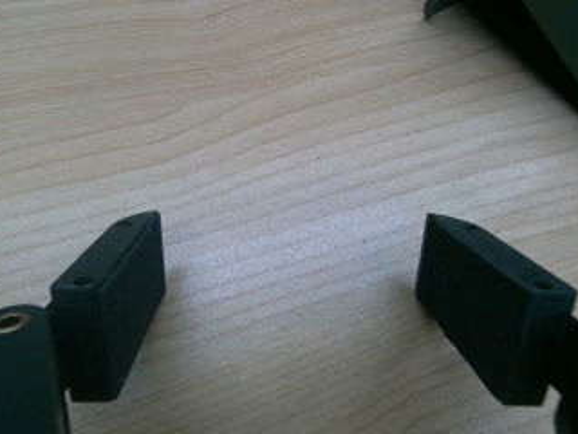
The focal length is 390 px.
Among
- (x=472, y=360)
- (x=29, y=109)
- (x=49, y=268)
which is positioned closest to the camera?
(x=472, y=360)

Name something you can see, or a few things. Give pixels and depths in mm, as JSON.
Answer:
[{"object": "basket", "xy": [568, 55], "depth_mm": 141}]

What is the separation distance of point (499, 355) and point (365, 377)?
0.123ft

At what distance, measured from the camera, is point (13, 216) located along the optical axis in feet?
0.367

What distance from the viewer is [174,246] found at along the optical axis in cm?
11.3

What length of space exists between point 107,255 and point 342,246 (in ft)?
0.230

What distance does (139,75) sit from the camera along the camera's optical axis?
144 mm

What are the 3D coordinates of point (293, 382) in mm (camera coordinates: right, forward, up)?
(1, 99, -42)

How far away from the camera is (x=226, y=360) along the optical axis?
0.100 meters

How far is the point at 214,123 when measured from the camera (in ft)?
0.446

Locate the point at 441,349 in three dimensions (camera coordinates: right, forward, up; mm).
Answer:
(40, 107, -35)

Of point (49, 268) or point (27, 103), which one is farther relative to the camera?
point (27, 103)

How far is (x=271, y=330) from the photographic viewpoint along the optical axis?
0.345 feet

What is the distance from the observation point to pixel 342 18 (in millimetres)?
170

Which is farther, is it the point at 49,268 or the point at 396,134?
the point at 396,134

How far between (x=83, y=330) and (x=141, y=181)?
0.071 m

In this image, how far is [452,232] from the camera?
3.38 inches

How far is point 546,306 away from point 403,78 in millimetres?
112
